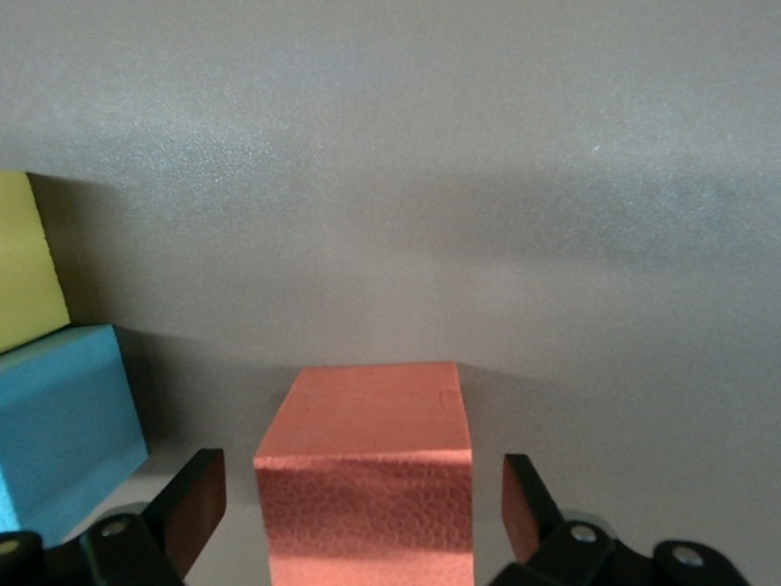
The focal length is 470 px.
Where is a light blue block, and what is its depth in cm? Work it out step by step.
Pixel: (71, 440)
Edge pixels: (73, 329), (73, 526)
Apparent size = 526 − 329 = 197 px
Real size ≈ 6.9 cm
Distance = focal length × real size / apparent size = 470 × 6.9 / 197 = 16.5 cm
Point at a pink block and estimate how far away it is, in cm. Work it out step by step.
Pixel: (364, 454)
Edge pixels: (257, 476), (470, 474)
Apparent size = √((470 − 257)² + (476 − 474)²) = 213 px
Real size ≈ 5.7 cm
Distance = focal length × real size / apparent size = 470 × 5.7 / 213 = 12.6 cm
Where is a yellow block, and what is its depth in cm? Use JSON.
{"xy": [33, 310], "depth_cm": 17.0}
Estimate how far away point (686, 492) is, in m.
0.190
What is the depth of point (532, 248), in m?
0.170
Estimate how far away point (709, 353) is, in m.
0.176
